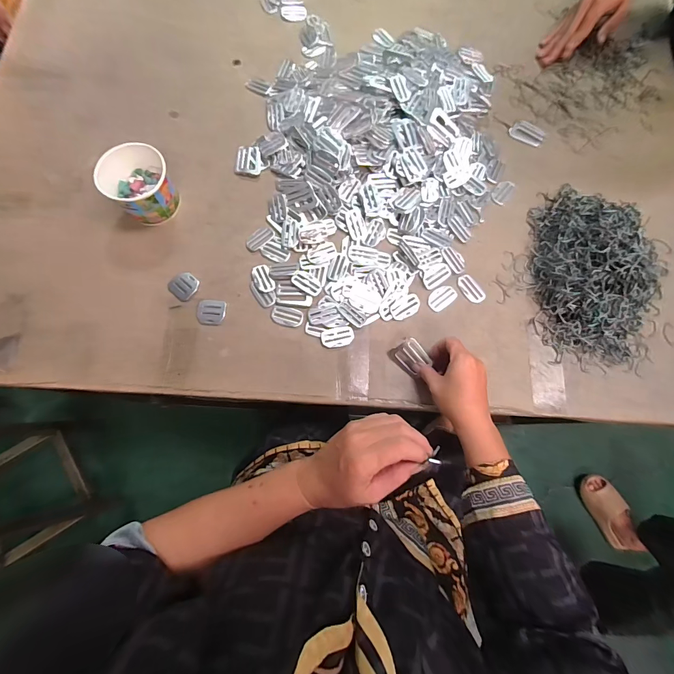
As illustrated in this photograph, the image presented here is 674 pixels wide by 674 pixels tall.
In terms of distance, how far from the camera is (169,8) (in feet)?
2.25

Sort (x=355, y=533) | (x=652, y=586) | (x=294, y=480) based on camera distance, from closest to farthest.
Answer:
(x=294, y=480)
(x=355, y=533)
(x=652, y=586)

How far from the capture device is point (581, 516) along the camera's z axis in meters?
1.26

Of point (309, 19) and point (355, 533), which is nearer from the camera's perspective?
point (355, 533)

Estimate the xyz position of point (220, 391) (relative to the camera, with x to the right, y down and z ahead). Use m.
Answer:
(-0.163, 0.076, 0.505)

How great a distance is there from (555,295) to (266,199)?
454 mm

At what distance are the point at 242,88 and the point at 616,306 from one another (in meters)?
0.69

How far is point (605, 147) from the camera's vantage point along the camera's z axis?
606mm

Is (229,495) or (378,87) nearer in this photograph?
(229,495)

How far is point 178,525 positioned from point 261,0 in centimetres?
88.8

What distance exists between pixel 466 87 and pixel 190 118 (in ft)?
1.55

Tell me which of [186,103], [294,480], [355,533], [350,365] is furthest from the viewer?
[186,103]

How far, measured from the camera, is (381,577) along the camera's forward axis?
327 mm

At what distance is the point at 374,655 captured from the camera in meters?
0.24

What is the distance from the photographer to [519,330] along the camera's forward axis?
0.53 meters

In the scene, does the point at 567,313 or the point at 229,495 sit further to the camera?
the point at 567,313

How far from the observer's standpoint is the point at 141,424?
1.24 m

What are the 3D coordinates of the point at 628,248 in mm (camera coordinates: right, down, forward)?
(390, -119, 483)

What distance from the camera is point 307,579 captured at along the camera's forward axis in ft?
0.96

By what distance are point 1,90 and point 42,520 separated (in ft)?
3.77

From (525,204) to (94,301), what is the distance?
0.69 meters

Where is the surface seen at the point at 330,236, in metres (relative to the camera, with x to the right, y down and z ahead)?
(-0.010, -0.155, 0.559)

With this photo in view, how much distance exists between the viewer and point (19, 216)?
556 mm
